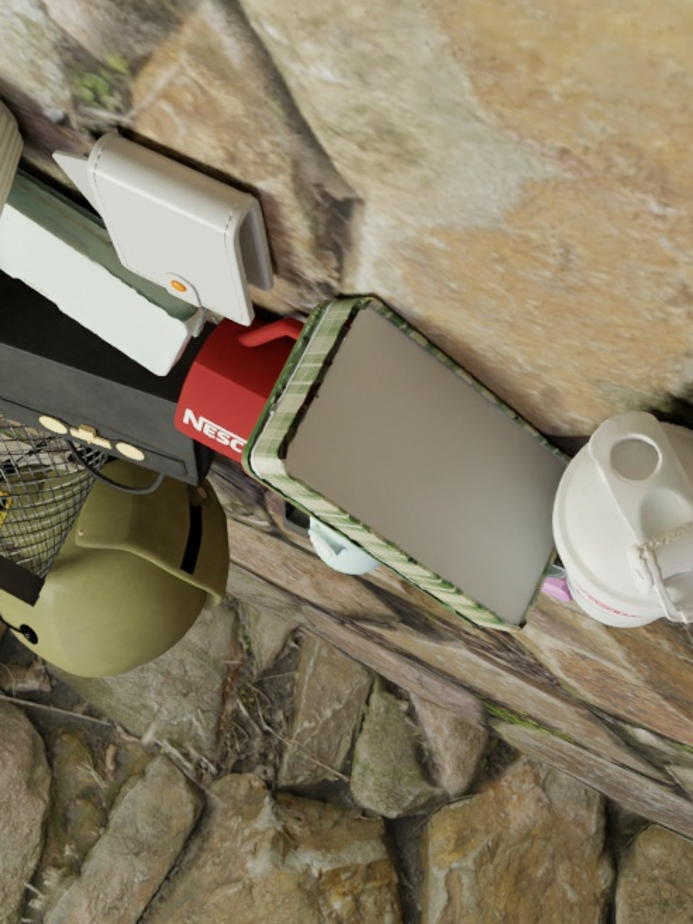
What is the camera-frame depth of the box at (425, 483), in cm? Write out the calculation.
Edge pixels: (284, 363), (555, 561)
Real size parallel to the image plane ≈ 19.1 cm
Size in pixels = √((555 - 284)² + (561 - 363)²) = 336 px
Focal length ≈ 1290 px
Distance = focal length × real size / size in pixels = 1290 × 19.1 / 336 = 73.3 cm
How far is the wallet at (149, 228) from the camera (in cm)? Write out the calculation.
Edge pixels: (53, 158), (271, 260)
Real size parallel to the image plane ≈ 12.9 cm
Size in pixels = √((271 - 53)² + (260 - 158)²) = 241 px
Distance = focal length × real size / size in pixels = 1290 × 12.9 / 241 = 69.0 cm
